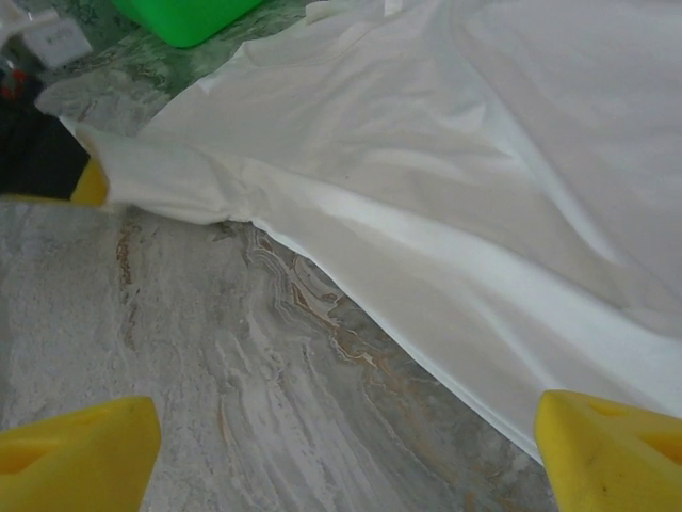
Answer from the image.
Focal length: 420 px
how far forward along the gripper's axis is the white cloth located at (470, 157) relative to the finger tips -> 21.7 centimetres.
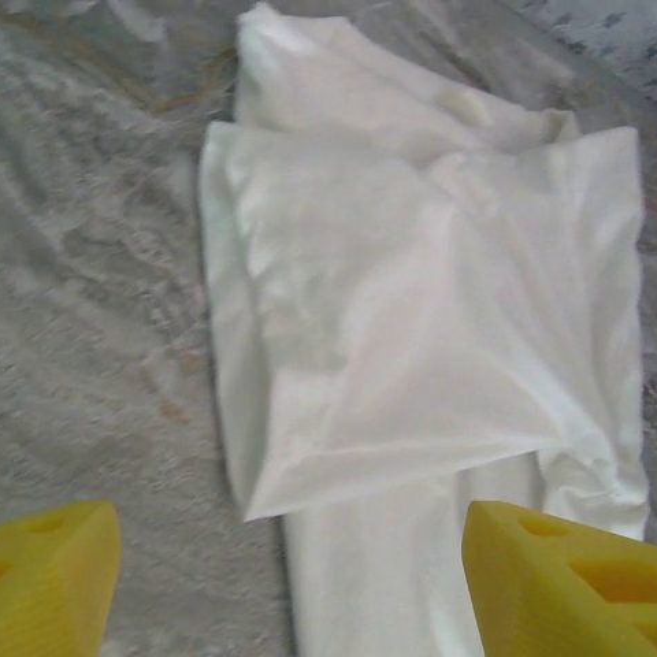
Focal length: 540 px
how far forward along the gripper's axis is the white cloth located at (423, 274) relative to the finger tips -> 14.6 centimetres.
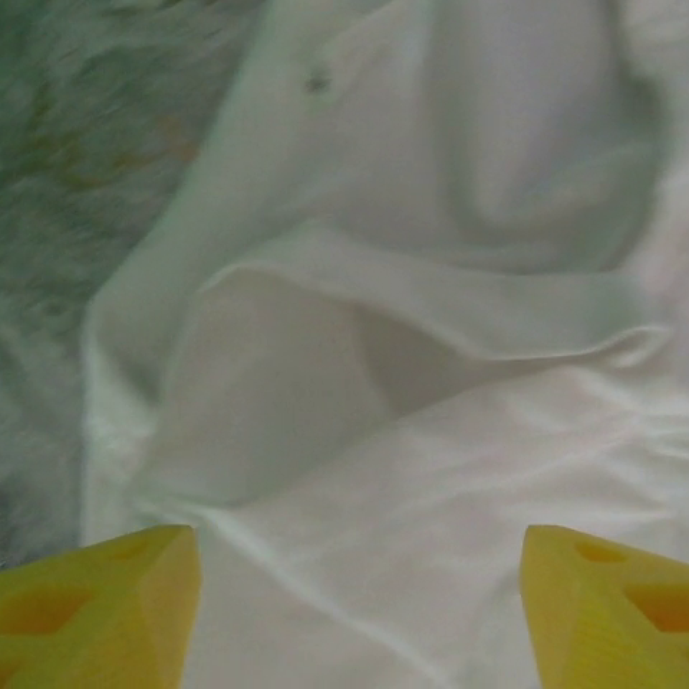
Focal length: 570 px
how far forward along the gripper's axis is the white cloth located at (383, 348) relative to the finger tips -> 4.7 centimetres.
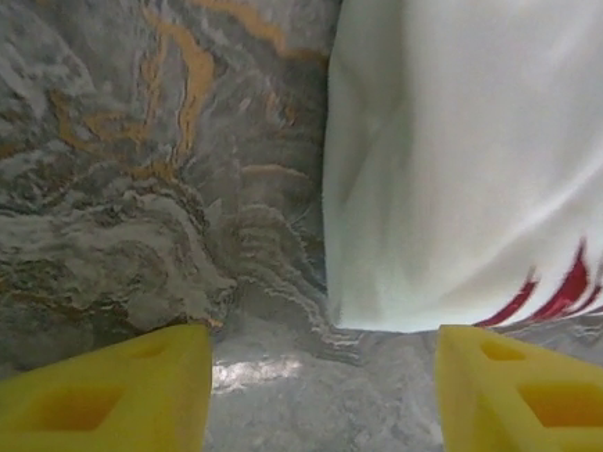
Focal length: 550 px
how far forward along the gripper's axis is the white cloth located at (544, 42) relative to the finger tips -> 3.5 centimetres.
